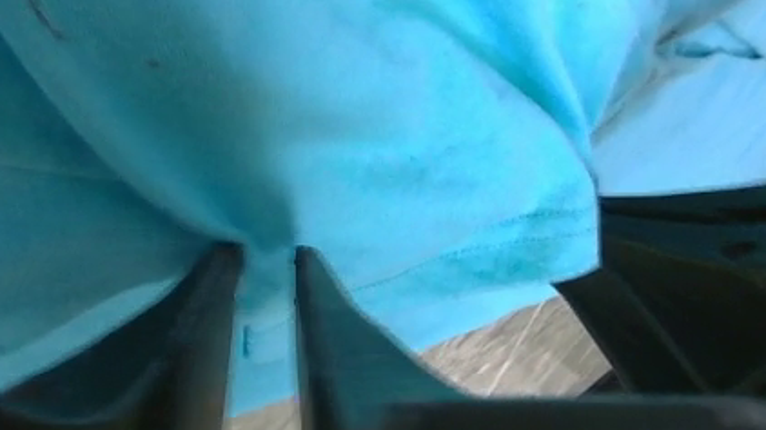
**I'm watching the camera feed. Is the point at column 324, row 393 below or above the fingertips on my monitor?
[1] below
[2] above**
[1] below

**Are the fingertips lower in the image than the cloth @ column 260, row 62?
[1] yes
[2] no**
[1] yes

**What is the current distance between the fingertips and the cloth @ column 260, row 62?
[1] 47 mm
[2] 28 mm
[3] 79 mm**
[1] 47 mm

